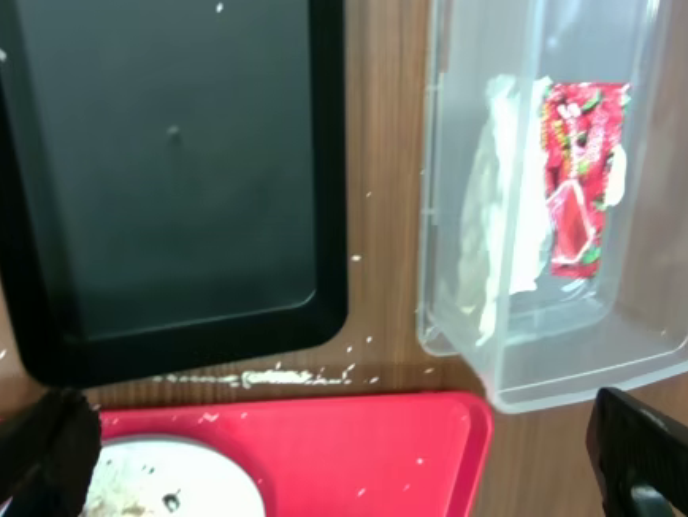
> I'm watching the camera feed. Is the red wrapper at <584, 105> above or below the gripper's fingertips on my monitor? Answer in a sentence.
In the image, the red wrapper at <584, 105> is above the gripper's fingertips.
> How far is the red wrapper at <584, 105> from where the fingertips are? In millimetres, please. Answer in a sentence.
From the fingertips, the distance to the red wrapper at <584, 105> comes to 309 millimetres.
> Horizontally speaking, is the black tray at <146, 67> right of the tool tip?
Nope.
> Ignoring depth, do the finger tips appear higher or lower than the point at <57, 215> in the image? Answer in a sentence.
The finger tips are lower in the image.
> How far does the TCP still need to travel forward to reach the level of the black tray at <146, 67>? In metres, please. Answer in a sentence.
To be level with the black tray at <146, 67>, the gripper must still advance 0.222 metres.
